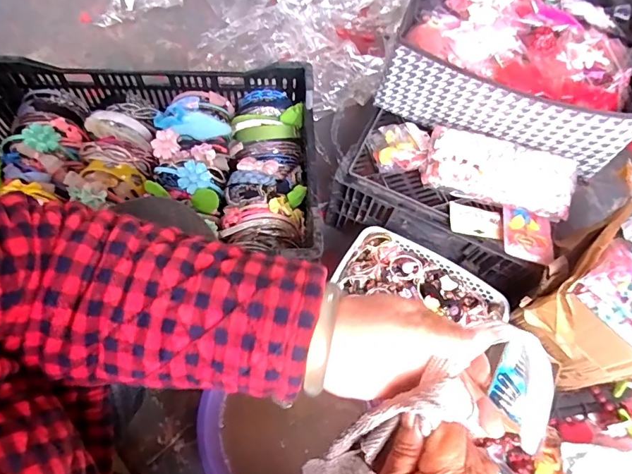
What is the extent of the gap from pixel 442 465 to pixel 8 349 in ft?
0.926

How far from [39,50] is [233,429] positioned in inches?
43.30

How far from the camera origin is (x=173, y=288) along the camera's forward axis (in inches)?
10.67

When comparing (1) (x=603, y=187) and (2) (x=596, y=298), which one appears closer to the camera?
(2) (x=596, y=298)

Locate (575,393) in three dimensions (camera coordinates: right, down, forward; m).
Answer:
(0.455, 0.274, 0.782)

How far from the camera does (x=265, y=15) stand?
999mm

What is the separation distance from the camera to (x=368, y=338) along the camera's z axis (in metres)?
0.283

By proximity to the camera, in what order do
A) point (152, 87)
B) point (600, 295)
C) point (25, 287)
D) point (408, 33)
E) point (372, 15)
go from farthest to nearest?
point (372, 15), point (152, 87), point (408, 33), point (600, 295), point (25, 287)

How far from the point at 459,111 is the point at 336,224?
0.319 m

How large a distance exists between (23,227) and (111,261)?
5.8cm

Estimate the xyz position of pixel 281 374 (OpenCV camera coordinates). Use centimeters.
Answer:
(-2.2, 8.7, 27.3)

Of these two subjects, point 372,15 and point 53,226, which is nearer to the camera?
point 53,226

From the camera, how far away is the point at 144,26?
3.723ft

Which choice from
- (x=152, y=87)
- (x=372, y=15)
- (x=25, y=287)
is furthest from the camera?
(x=372, y=15)

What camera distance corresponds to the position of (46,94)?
0.814 m

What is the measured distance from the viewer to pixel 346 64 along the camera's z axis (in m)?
1.062

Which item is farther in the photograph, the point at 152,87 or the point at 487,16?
the point at 152,87

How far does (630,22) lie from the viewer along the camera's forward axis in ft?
2.527

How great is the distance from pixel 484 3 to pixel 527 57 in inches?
4.70

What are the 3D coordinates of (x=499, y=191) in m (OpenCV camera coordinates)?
(0.294, -0.074, 0.693)

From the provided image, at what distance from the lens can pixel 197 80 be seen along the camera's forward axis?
32.04 inches

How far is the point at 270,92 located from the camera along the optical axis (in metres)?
0.839

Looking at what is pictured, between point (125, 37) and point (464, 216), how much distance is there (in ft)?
3.338
